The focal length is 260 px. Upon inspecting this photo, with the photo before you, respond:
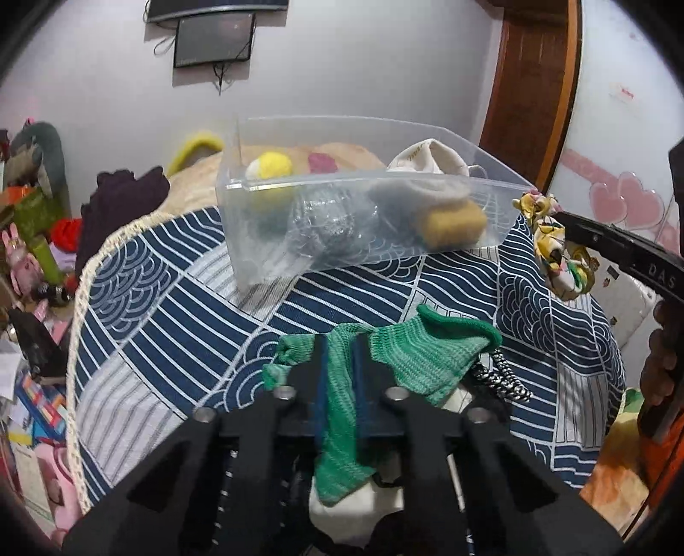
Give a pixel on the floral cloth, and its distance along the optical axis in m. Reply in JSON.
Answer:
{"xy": [552, 244], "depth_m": 0.117}

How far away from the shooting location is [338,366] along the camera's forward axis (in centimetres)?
10.9

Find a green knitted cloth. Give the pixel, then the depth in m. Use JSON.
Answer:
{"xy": [411, 355], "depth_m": 0.120}

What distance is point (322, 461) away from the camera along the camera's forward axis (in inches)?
3.35

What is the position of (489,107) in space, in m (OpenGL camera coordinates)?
(1.247, 1.439, -1.629)

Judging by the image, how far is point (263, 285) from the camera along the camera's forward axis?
6.63 inches

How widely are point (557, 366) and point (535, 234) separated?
11.7cm

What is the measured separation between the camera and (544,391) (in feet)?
0.447

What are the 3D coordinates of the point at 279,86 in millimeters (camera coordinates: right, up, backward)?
(-339, 1028, -1122)

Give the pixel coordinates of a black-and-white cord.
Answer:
[509, 379]

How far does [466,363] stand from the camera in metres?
0.116

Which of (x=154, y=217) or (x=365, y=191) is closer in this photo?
(x=365, y=191)

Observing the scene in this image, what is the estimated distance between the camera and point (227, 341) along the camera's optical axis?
139 millimetres

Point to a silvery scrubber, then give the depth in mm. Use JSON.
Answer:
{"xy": [334, 218], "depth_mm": 148}

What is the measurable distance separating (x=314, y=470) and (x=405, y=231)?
0.503 ft

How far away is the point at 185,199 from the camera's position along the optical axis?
479 millimetres

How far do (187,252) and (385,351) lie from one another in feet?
0.529

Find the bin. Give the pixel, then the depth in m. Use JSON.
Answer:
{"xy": [257, 257], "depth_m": 0.149}

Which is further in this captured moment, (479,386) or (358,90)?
(358,90)

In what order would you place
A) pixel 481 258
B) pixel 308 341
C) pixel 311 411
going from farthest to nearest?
1. pixel 481 258
2. pixel 308 341
3. pixel 311 411

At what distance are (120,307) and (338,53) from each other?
63.60 inches

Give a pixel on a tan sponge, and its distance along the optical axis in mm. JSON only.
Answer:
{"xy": [453, 225], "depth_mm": 187}

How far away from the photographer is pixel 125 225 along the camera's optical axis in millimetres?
444
